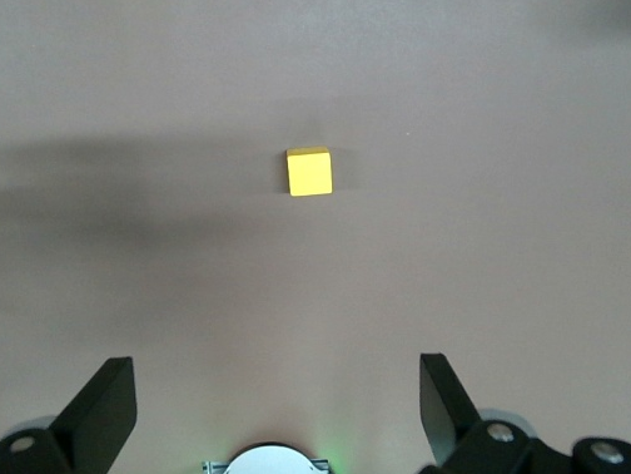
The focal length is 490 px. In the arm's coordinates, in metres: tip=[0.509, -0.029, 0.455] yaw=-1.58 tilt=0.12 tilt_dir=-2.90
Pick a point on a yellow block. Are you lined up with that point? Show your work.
Yellow block: at (308, 163)
Going straight down, the gripper lands at: (285, 150)
Gap right in the picture: about 0.027 m
Gap up in the picture: about -0.009 m
Picture right, in the arm's axes = (cos(yaw), sin(yaw)) = (cos(-1.58), sin(-1.58)) = (-0.009, -1.000)
Picture up, in the arm's axes = (-sin(yaw), cos(yaw)) = (1.000, -0.009)
Move = gap right * picture right + gap up * picture up = 0.027 * (-0.009, -1.000) + (-0.009) * (1.000, -0.009) = (-0.009, -0.027) m
Goal = tip + move = (0.509, -0.029) + (-0.009, -0.027) = (0.500, -0.056) m
Length of the move = sqrt((-0.009)^2 + (-0.027)^2) = 0.028 m
Lined up (within 0.02 m)? 0.028 >= 0.02, so no
